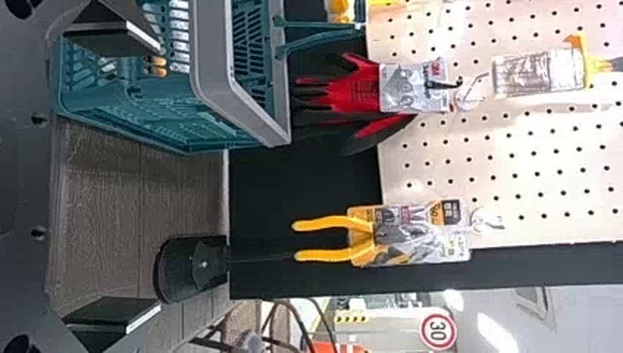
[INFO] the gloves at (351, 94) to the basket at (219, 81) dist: 25 centimeters
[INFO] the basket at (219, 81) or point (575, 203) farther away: point (575, 203)
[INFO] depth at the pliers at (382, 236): 36 centimeters
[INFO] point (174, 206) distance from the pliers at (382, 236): 26 centimeters
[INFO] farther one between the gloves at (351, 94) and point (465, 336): point (465, 336)
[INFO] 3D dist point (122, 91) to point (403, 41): 41 centimeters
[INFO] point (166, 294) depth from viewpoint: 37 centimeters
